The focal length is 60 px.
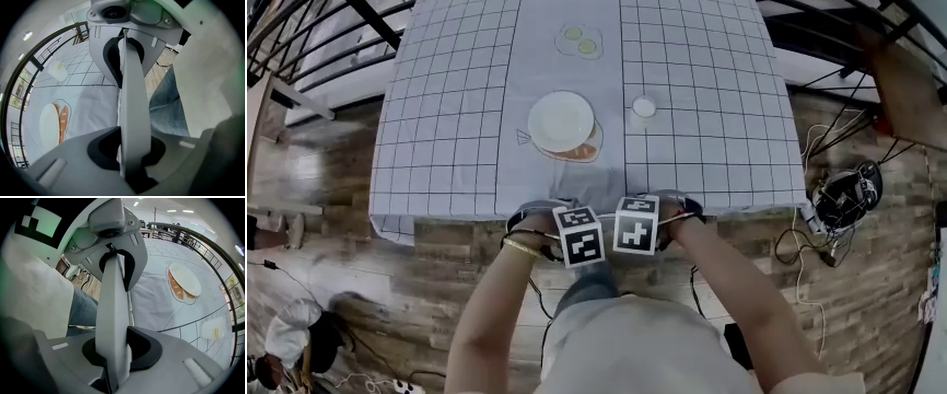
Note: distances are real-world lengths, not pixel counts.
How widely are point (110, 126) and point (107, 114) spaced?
26 mm

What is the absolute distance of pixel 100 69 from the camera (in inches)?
3.44

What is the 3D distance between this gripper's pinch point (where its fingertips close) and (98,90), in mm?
104

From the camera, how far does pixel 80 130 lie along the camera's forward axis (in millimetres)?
101

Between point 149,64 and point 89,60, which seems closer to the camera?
point 149,64

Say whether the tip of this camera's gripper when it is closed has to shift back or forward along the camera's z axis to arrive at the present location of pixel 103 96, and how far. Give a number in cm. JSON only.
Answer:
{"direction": "forward", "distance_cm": 2.3}

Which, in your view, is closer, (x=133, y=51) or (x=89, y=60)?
(x=133, y=51)

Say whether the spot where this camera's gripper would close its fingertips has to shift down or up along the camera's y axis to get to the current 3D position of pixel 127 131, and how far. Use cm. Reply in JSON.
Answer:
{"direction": "up", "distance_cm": 2.5}

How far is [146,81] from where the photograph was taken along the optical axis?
41.91 inches

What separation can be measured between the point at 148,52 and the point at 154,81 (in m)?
1.198

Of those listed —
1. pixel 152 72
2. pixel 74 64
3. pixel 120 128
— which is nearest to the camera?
pixel 120 128

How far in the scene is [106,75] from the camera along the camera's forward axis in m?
0.097

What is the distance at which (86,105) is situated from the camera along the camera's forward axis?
0.123m

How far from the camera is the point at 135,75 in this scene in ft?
0.216

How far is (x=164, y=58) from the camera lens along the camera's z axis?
1481 millimetres

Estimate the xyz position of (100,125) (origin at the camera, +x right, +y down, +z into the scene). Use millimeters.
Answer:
(-49, 57, 108)

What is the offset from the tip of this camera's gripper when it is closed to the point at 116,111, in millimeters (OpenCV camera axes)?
(-24, -25, 12)

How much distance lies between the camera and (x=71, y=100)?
126 millimetres

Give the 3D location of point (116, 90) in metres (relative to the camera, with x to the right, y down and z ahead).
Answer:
(-0.019, -0.017, 0.140)

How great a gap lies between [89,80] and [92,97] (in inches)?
2.38

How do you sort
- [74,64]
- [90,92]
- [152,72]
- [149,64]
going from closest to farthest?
[149,64] < [90,92] < [74,64] < [152,72]

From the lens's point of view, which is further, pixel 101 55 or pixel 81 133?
pixel 81 133

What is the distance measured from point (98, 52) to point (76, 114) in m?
0.140

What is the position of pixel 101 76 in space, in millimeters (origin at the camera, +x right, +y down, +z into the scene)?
(-67, -62, 156)

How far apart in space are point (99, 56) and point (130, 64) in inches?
1.72

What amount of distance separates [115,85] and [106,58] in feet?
0.182

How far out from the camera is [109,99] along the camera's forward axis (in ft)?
0.429
